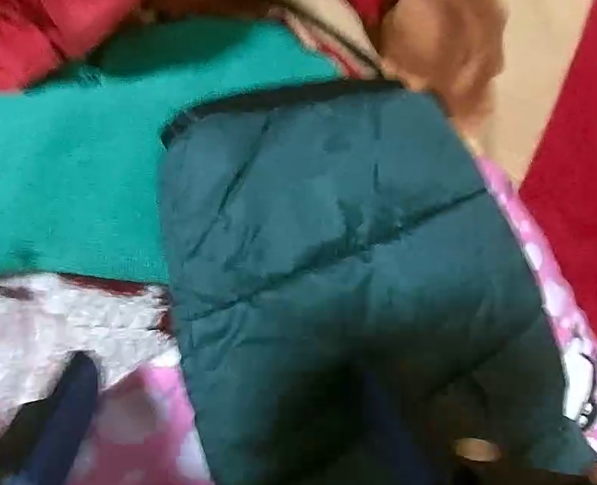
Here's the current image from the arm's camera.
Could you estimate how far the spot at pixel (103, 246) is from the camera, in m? 0.131 m
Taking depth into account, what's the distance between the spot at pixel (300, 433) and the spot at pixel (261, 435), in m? 0.009 m
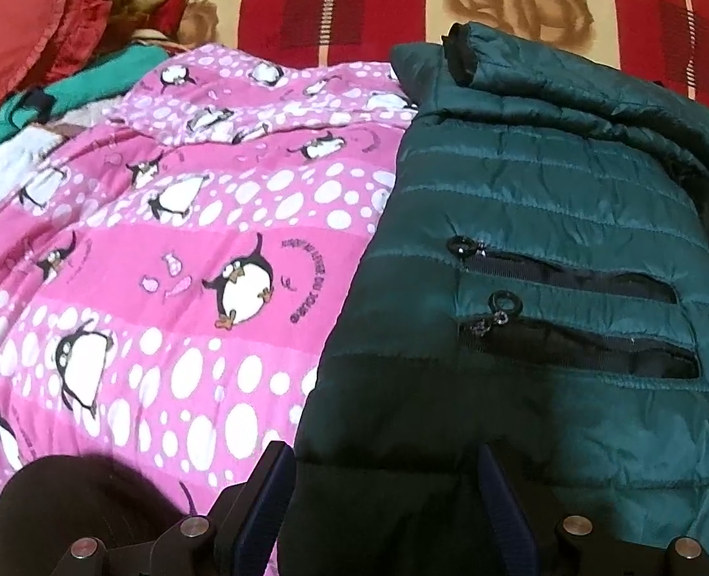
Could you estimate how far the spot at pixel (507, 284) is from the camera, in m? 0.154 m
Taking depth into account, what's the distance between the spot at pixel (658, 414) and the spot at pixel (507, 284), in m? 0.081 m
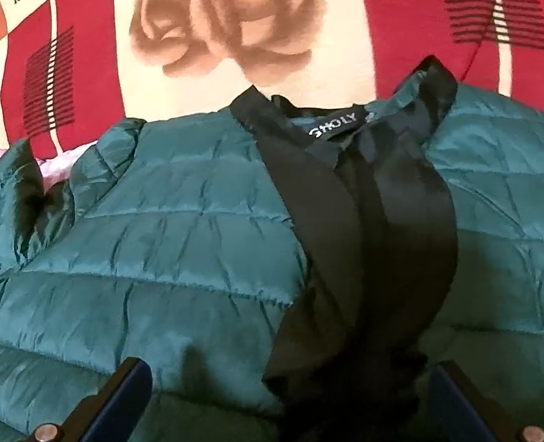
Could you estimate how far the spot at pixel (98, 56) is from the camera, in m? 0.317 m
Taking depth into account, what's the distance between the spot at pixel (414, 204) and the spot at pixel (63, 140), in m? 0.410 m
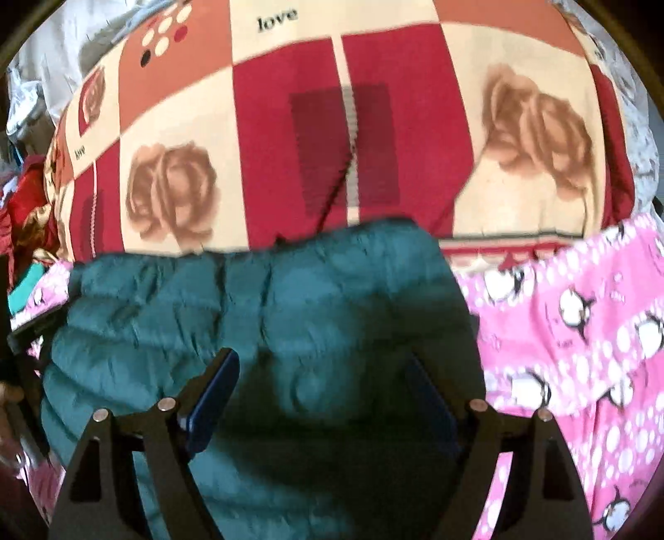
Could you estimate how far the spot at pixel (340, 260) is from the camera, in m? 0.160 m
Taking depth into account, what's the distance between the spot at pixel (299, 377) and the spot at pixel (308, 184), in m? 0.194 m
